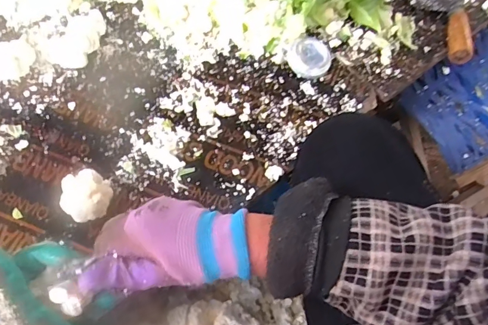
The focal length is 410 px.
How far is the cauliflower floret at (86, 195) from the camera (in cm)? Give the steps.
Endpoints: (60, 195), (113, 195)
True span ~ 6.3 cm
Span in pixels = 113 - 60 = 53 px
Distance from the camera = focal length * true span / span in pixels = 410 * 6.3 / 53 = 48.7 cm
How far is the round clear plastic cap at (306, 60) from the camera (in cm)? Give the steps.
Endpoints: (286, 57), (332, 57)
True span ~ 6.7 cm
Span in pixels = 332 - 286 = 46 px
Distance from the camera = focal length * true span / span in pixels = 410 * 6.7 / 46 = 59.7 cm
